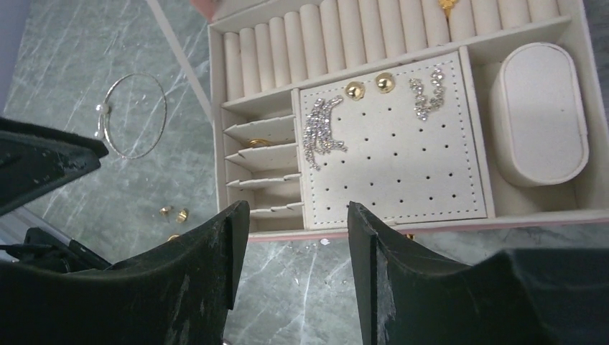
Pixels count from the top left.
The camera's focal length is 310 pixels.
which way to nudge the arm for the tiny gold earring stud at pixel (386, 83), left or right
=> Right
The box at pixel (565, 199) within 70 millimetres of the fingers' ends? Write 1 for yes and 0 for no.
=> 0
What distance separates the tiny gold earring stud at pixel (386, 83) from the camera in mm? A rough figure will do. Spell it out.
=> One hundred ninety-three millimetres
